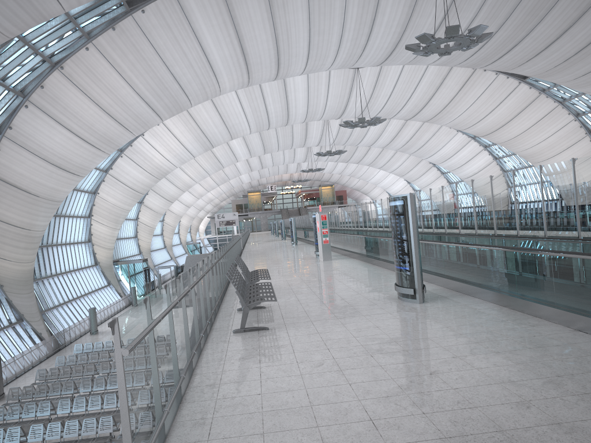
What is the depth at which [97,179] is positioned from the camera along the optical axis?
43.8 metres

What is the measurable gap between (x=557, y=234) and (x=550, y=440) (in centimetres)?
652

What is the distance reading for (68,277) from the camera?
40.8 m

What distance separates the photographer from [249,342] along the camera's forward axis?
6.90m

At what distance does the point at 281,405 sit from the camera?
174 inches

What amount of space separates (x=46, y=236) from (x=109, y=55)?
1707cm

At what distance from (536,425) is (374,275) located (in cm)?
977

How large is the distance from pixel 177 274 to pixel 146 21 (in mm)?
32717

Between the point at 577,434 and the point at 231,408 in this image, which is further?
the point at 231,408

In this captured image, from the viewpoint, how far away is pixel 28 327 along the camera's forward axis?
30627mm

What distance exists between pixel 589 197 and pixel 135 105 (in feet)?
86.0

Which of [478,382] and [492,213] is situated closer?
[478,382]

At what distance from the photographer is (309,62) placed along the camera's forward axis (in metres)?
32.7

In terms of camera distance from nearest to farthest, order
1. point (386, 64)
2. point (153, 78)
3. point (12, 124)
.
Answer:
point (12, 124), point (153, 78), point (386, 64)

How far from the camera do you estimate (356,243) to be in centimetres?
1911

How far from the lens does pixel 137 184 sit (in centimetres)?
4790

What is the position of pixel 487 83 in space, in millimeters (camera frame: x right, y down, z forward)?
(17345, -12404, 46121)

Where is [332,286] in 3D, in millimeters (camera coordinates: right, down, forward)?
(859, 1512, 11811)

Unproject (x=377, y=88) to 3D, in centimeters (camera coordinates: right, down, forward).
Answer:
(745, -1214, 4669)

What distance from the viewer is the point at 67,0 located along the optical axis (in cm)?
1643

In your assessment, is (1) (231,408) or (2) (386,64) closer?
(1) (231,408)

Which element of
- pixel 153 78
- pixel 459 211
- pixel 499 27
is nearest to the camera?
pixel 459 211

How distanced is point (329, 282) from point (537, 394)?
8.53m
